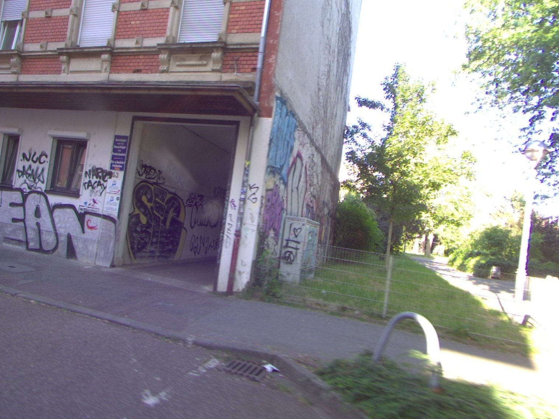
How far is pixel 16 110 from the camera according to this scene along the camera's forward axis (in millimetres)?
8965

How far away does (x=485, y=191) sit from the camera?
43895mm

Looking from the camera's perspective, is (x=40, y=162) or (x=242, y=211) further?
(x=40, y=162)

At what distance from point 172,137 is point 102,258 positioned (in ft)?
11.6

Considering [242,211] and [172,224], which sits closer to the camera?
[242,211]

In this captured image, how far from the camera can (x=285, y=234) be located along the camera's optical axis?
8.82 meters

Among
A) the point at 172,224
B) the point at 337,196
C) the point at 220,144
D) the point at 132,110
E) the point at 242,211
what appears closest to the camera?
the point at 242,211

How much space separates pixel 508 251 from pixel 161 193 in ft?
83.0

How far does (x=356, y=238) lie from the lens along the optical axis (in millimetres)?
19167

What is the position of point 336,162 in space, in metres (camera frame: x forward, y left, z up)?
(16.83, -2.57, 2.05)

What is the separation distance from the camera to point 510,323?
7.21 meters

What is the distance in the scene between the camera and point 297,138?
357 inches

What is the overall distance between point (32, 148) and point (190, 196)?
4.20m

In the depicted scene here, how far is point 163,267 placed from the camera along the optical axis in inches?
347

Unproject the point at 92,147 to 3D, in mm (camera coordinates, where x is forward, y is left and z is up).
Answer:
(8209, 4362, 1394)

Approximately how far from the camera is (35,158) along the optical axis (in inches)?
341

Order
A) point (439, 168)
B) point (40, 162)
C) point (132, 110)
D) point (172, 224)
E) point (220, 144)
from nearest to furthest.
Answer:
point (132, 110) < point (40, 162) < point (172, 224) < point (220, 144) < point (439, 168)

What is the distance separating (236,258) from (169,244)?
12.2ft

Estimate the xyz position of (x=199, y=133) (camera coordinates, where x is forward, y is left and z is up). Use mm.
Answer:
(10484, 2339, 2131)

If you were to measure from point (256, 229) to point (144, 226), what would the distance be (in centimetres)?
339

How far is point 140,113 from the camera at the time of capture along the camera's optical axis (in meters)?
7.88

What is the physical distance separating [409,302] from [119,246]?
6710 millimetres

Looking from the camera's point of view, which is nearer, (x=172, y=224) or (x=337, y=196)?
(x=172, y=224)
